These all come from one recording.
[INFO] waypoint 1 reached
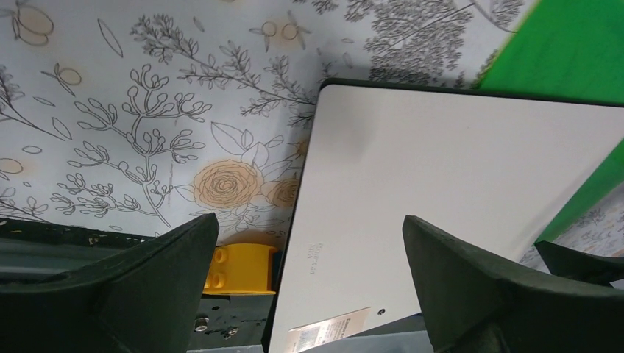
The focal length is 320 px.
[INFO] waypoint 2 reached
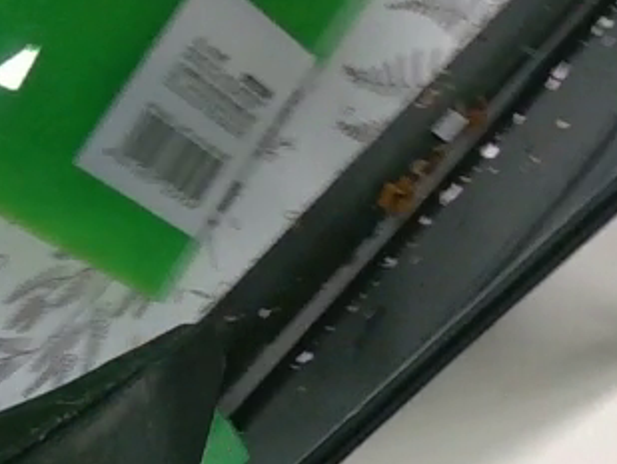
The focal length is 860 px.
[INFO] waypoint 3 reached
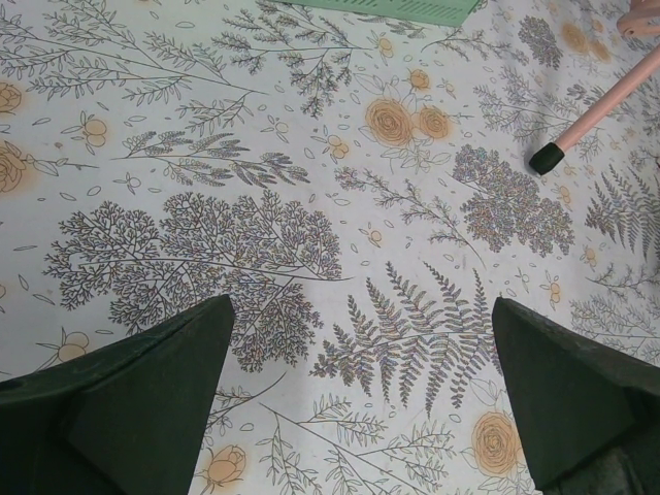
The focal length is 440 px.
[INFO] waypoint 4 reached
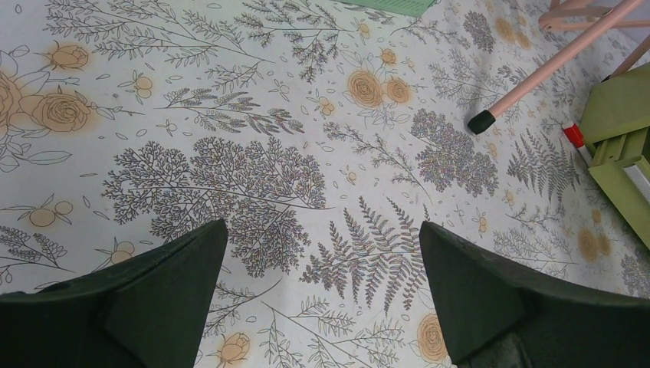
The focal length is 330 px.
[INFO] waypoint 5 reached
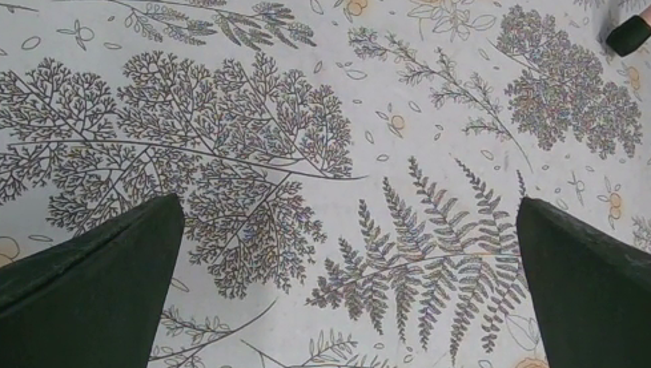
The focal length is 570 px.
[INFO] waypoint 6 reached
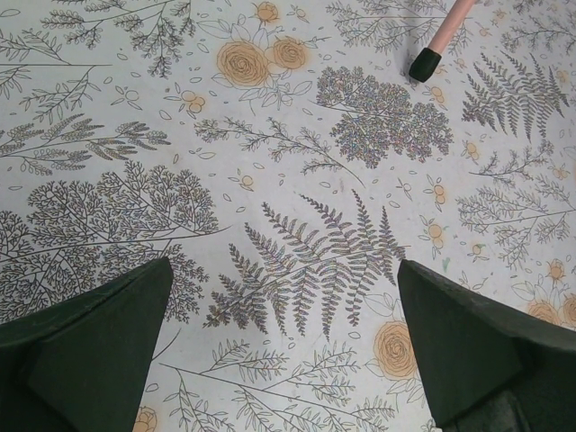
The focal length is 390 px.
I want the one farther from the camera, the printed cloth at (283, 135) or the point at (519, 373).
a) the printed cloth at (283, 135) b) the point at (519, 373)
a
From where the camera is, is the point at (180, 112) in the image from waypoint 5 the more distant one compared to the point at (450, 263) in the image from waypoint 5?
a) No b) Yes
a
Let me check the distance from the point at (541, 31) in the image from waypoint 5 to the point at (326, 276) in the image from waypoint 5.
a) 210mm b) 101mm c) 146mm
a
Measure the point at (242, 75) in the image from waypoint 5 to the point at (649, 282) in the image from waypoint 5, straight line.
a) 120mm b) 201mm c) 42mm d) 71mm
b
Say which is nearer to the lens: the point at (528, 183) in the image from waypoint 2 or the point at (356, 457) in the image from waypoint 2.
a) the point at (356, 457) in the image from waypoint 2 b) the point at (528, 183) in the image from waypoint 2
a
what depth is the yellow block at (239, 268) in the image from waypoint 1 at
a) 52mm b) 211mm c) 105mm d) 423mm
b
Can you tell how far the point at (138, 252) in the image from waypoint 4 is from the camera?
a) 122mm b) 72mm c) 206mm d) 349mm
c
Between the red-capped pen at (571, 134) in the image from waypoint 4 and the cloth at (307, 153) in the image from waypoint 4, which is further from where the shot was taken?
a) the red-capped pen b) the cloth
a
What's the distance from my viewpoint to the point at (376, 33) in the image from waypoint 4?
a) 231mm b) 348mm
b
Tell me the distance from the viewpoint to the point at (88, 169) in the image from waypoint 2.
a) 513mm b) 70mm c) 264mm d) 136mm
c
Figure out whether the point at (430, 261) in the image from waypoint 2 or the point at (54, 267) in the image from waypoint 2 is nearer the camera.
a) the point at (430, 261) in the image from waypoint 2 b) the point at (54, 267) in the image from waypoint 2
b
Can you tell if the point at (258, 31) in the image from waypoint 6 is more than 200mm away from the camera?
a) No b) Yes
b
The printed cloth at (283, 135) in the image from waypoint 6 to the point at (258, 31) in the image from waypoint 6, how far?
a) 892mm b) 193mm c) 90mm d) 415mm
c
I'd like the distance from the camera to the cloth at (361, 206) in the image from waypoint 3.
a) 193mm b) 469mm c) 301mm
c
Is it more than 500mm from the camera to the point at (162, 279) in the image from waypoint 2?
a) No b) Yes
a
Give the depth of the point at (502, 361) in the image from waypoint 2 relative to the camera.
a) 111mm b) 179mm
a
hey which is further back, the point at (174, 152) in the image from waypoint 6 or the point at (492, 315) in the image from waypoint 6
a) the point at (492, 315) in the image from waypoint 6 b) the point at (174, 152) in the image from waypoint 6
b
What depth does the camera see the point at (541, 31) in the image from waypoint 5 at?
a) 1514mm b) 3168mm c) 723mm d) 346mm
d
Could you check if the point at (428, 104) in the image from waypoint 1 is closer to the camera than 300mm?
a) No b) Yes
b
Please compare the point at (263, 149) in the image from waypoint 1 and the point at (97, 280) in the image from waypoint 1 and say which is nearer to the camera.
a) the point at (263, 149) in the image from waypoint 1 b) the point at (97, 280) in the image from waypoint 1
b
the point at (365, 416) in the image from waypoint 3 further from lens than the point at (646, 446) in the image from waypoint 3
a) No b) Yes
b
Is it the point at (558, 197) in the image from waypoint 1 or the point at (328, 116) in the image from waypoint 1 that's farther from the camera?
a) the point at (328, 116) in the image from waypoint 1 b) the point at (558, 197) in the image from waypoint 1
b
